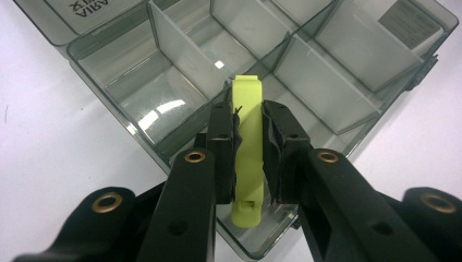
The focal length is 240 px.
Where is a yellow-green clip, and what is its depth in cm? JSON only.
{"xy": [247, 158], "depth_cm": 9.3}
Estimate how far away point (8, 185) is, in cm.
12.6
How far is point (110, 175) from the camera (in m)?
0.135
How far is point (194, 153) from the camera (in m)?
0.069
